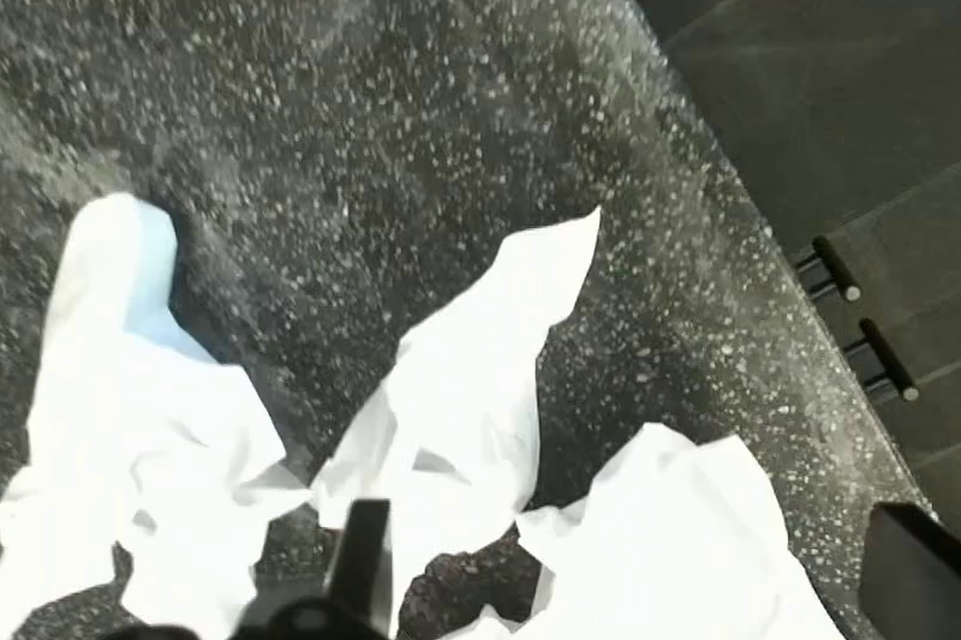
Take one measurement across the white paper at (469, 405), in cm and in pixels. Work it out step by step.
Actual size: about 6.3 cm
Endpoints: (396, 359), (538, 448)
Apparent size = sqrt((538 - 396)^2 + (448 - 359)^2) = 168 px
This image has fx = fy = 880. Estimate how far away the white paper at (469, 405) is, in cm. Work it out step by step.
Depth = focal length * actual size / apparent size = 880 * 6.3 / 168 = 33.0 cm
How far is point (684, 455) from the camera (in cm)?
32.1
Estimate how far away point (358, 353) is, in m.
0.353
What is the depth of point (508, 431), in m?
0.322
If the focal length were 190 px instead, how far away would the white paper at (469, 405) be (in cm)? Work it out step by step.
Depth = focal length * actual size / apparent size = 190 * 6.3 / 168 = 7.1 cm
